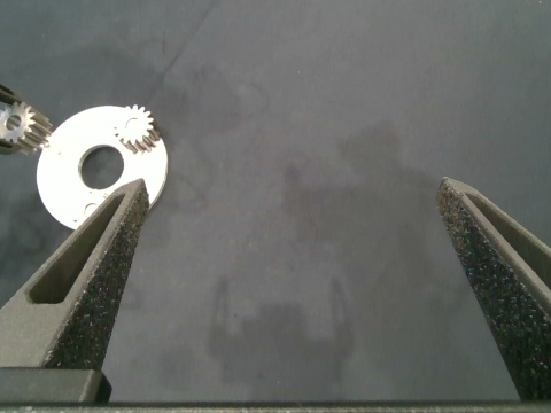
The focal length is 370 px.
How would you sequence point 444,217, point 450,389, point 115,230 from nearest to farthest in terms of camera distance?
point 115,230 → point 444,217 → point 450,389

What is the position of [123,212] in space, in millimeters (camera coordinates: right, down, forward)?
(-42, 2, 102)

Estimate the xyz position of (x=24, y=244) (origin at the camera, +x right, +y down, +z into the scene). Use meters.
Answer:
(-0.257, 0.039, 0.368)

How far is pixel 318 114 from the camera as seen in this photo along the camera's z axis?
0.398m

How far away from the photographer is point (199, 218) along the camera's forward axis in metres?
0.373

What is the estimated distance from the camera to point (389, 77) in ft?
1.338

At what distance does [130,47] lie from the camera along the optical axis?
0.420 meters

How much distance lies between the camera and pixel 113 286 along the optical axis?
0.093 m

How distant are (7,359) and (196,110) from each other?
1.197ft

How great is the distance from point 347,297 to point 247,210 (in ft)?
0.419

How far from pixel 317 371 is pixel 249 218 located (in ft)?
0.510

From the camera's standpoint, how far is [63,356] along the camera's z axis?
0.224 ft

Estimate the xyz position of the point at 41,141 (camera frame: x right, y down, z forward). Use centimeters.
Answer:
(-20.9, -5.8, 32.2)

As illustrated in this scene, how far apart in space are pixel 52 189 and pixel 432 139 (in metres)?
0.396

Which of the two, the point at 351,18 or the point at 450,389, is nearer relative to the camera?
the point at 450,389

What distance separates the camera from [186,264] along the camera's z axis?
362 mm

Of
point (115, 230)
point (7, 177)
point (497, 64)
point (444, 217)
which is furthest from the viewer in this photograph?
point (497, 64)

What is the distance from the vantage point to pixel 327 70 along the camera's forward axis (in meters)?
0.410

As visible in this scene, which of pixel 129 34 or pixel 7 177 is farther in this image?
pixel 129 34

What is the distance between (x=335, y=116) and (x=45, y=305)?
362 mm

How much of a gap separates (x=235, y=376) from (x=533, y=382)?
11.75 inches

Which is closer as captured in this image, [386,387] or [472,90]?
[386,387]

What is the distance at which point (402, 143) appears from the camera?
0.390 metres
